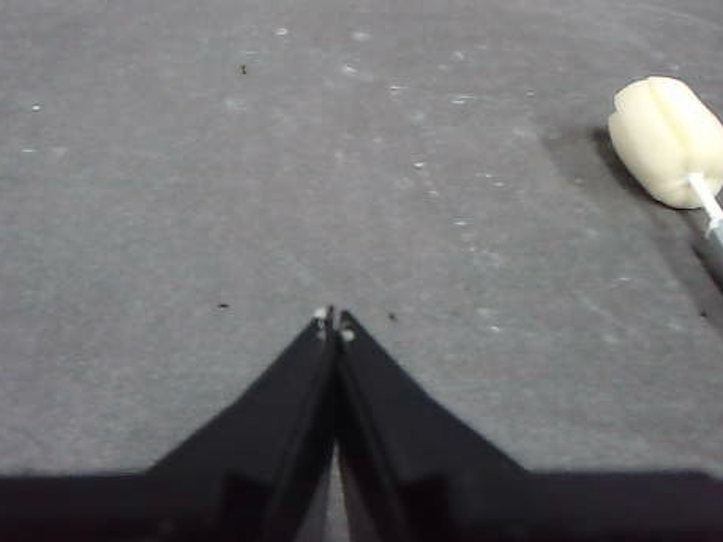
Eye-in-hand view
Horizontal centring check: should the sponge move left or right, with the camera held still?
Left

is the sponge less than 7cm across
(Y/N)
Y

